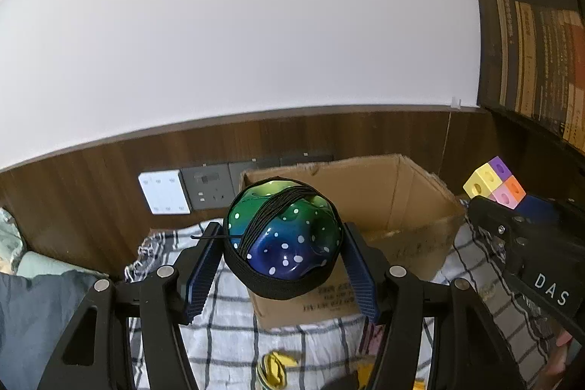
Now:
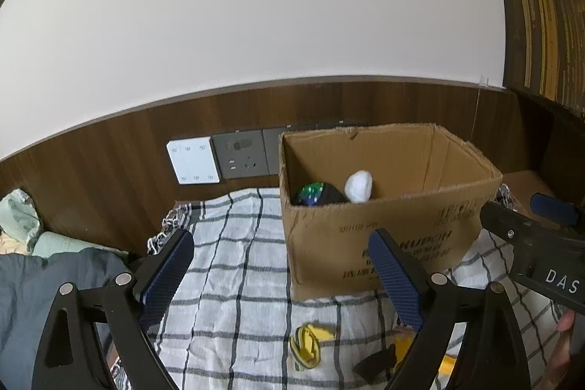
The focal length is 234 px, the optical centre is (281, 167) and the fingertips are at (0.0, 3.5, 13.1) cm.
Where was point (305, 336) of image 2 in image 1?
[271, 363]
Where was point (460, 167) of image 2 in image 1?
[424, 200]
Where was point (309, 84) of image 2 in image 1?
[273, 119]
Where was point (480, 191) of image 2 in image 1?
[442, 227]
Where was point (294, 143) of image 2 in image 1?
[255, 180]
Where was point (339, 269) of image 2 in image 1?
[300, 302]
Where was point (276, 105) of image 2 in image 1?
[241, 139]
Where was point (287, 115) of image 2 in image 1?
[252, 149]
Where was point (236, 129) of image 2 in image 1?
[203, 163]
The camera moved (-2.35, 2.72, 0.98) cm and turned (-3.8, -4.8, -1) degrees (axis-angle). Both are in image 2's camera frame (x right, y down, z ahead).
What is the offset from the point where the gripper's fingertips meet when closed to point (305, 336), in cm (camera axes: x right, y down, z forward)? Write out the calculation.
In image 1: (271, 363)
Lens distortion: too large to triangulate
Depth ≈ 19.8 cm
Right of the camera ≈ 2.6 cm
Down from the camera ≈ 17.9 cm
From the fingertips = (right, down, depth) - fingertips = (2.6, 17.9, 19.8) - (0.0, 3.5, 13.1) = (2.6, 14.4, 6.7) cm
Is that point where the fingertips would close? no
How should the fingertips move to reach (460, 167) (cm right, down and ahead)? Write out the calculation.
In image 1: (424, 200)
Lens distortion: too large to triangulate
Depth ≈ 23.8 cm
Right of the camera ≈ 23.2 cm
Down from the camera ≈ 0.0 cm
From the fingertips = (right, down, depth) - fingertips = (23.2, 0.0, 23.8) - (0.0, 3.5, 13.1) = (23.2, -3.5, 10.7) cm
Is that point where the fingertips would close? no
